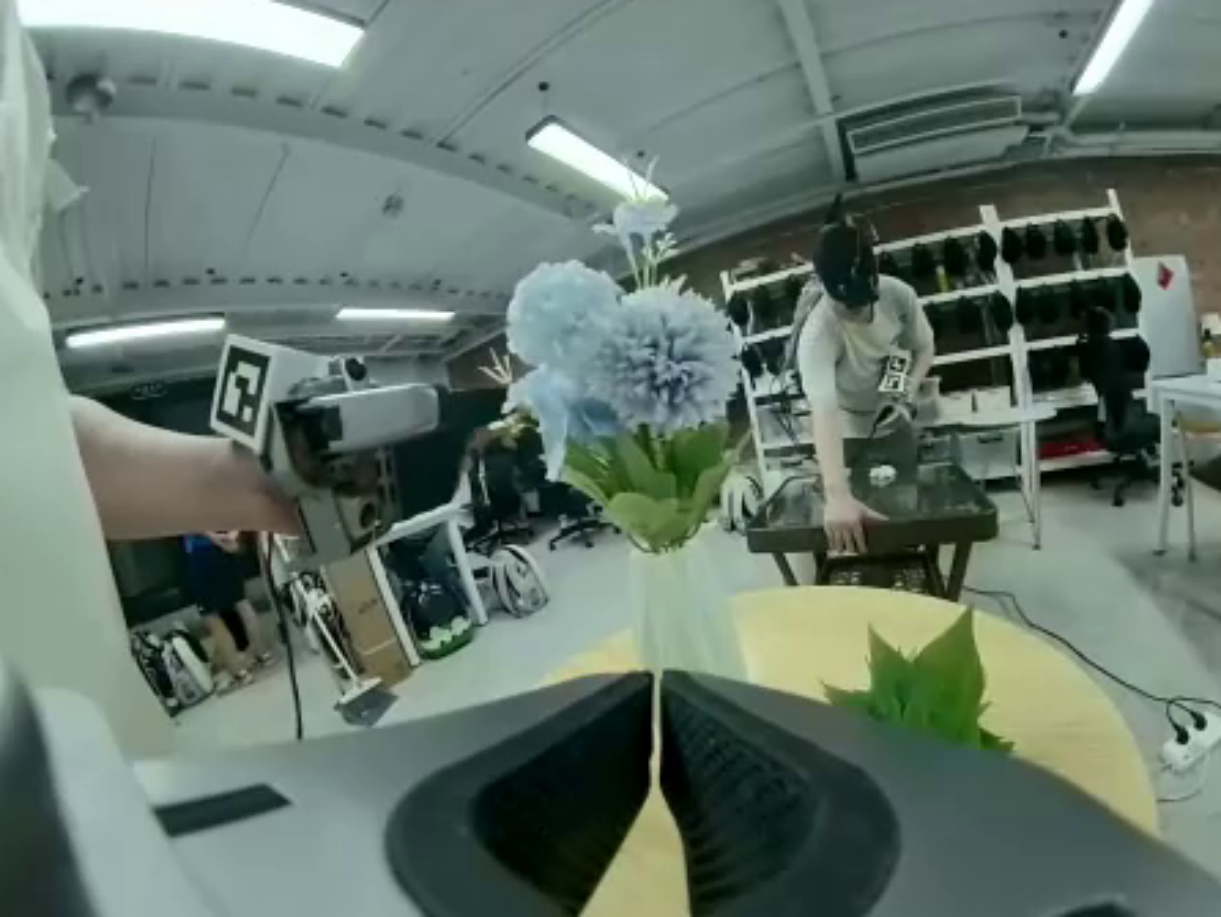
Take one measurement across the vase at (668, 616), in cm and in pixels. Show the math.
Actual span ~ 5.9 cm
Endpoints: (634, 624), (728, 603)
Apparent span = sqrt((728 - 634)**2 + (624 - 603)**2) = 96 px
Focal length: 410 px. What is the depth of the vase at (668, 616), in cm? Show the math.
Distance = focal length * actual span / apparent span = 410 * 5.9 / 96 = 25.2 cm
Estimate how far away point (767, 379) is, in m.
3.136
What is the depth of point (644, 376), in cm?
14.7
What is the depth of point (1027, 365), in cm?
223.6
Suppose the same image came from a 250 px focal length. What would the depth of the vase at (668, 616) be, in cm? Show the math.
Distance = focal length * actual span / apparent span = 250 * 5.9 / 96 = 15.4 cm
